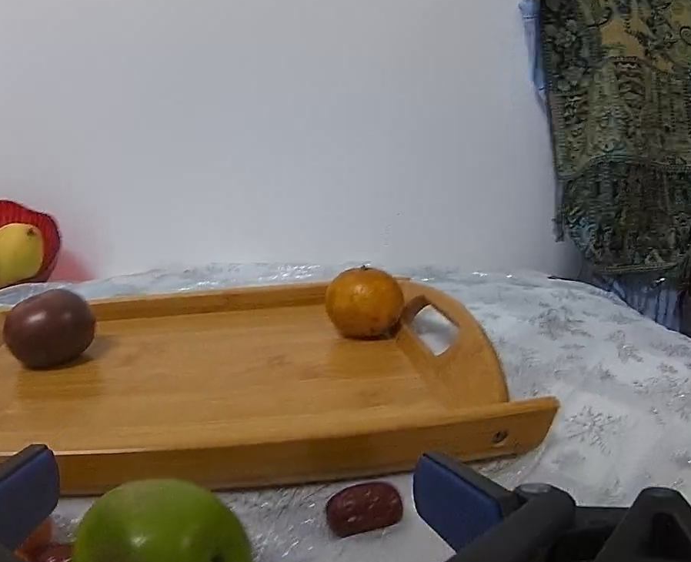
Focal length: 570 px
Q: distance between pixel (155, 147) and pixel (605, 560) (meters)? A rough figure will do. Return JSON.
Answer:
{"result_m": 0.78}
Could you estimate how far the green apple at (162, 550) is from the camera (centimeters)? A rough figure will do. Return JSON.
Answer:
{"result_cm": 14}
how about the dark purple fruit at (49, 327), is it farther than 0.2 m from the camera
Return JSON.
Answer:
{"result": true}
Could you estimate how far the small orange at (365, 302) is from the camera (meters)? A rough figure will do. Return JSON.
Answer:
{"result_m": 0.38}
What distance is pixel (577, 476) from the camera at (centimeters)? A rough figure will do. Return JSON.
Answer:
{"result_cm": 24}
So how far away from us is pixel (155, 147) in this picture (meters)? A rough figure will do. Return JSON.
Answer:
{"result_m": 0.76}
